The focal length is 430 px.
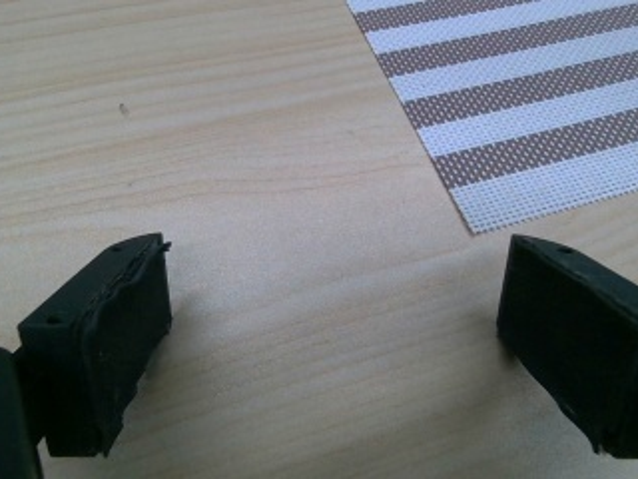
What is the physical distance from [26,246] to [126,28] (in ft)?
0.286

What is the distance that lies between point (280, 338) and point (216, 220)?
0.036 meters

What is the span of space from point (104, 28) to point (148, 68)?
0.028m

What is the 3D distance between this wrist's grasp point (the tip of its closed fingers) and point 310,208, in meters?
0.018

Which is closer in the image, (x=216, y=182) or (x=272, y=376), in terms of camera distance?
(x=272, y=376)

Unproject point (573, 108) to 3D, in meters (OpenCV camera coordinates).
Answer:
(0.079, -0.041, 0.138)

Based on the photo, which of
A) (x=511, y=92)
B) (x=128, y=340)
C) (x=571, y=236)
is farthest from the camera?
(x=511, y=92)

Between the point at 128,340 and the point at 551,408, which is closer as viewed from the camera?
the point at 128,340

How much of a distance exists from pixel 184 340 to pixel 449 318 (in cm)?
6.2

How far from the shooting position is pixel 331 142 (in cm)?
12.8

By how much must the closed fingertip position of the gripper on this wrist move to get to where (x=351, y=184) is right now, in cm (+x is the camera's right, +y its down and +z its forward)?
(0.5, -2.3, 0.7)

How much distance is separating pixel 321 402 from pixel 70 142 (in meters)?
0.103

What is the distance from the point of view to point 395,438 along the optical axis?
0.299 ft

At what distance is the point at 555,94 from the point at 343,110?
0.068 metres

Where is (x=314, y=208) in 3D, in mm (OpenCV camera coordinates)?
(-1, -8, 117)

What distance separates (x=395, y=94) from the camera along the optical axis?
139 millimetres

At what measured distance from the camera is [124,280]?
7.3 centimetres

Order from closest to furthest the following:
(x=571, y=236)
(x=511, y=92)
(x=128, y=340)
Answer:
(x=128, y=340), (x=571, y=236), (x=511, y=92)

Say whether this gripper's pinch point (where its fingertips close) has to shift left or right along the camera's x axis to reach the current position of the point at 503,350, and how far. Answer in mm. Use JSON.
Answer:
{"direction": "right", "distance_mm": 38}

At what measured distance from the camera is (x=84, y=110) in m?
0.131

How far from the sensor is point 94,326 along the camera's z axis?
63 millimetres

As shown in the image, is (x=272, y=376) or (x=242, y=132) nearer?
(x=272, y=376)

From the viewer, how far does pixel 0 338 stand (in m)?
0.097

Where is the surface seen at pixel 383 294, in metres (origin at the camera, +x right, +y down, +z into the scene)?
(0.016, 0.013, 0.106)

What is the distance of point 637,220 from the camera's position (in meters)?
0.119

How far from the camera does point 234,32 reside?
0.150 metres

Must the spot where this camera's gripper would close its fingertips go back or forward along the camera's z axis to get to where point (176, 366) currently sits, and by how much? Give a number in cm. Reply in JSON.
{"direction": "back", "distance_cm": 1.8}
